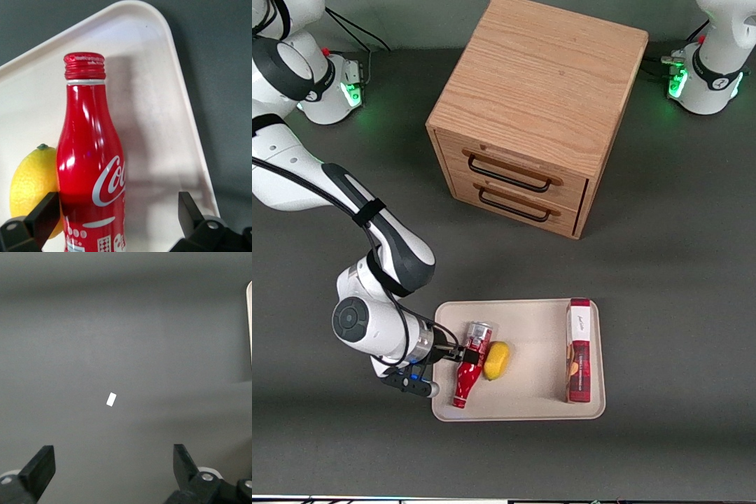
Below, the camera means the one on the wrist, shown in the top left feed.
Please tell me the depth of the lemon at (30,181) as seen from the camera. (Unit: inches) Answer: 5.8 in
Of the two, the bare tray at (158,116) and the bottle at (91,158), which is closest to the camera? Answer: the bottle
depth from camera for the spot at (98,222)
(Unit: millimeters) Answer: 137 mm
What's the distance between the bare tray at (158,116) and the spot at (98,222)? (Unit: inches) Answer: 3.5 in
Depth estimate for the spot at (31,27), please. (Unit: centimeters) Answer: 19.4 cm
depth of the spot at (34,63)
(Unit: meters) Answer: 0.196 m
